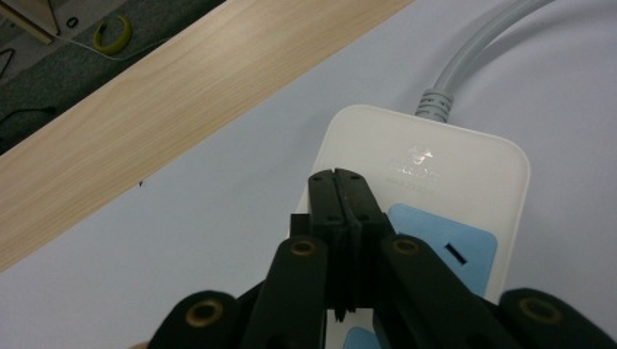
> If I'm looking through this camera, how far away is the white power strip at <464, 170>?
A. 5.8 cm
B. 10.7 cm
B.
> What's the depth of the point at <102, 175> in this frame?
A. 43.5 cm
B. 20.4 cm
B.
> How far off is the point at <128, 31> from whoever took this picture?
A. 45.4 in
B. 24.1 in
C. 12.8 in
A.
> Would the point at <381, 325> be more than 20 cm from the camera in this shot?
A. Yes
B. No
B.
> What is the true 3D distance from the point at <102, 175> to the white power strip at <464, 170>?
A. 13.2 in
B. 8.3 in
B.
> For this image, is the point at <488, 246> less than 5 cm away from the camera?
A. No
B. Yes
A.
